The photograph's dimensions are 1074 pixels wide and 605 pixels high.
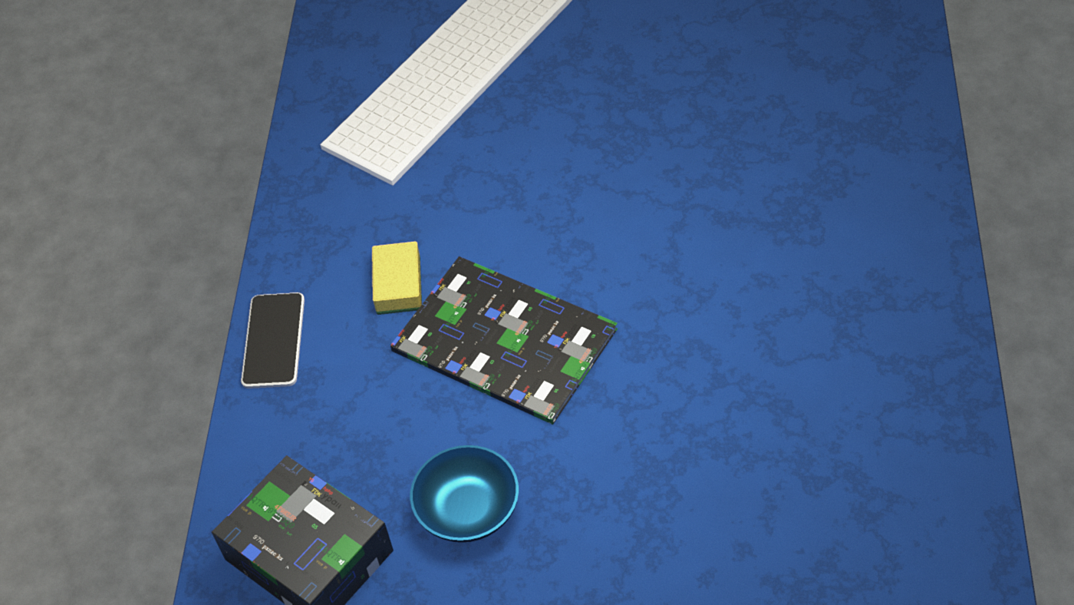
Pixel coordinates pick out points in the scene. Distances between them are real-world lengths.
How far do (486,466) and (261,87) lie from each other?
1.973m

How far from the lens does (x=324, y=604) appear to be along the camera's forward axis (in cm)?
178.1

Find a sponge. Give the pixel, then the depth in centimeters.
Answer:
(396, 278), 206.6 centimeters

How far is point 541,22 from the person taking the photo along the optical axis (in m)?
2.361

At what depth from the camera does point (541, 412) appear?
1.946 meters

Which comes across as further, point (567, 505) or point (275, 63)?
point (275, 63)

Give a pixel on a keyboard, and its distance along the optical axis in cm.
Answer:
[438, 84], 229.6 cm

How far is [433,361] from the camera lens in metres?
2.006

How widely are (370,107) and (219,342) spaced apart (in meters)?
1.091

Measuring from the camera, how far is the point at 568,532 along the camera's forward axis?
6.093ft

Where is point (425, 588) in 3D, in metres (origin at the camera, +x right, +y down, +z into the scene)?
(-0.128, 0.327, 1.828)

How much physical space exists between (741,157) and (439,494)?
649mm

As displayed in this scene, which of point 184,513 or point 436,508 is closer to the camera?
point 436,508

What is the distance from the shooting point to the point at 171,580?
9.532 ft

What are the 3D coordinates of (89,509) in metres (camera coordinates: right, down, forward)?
(-0.844, 0.390, 3.012)

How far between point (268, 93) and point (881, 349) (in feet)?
6.700

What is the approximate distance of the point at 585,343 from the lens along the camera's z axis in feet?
6.572

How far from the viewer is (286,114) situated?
230.9 cm

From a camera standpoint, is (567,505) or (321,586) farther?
(567,505)
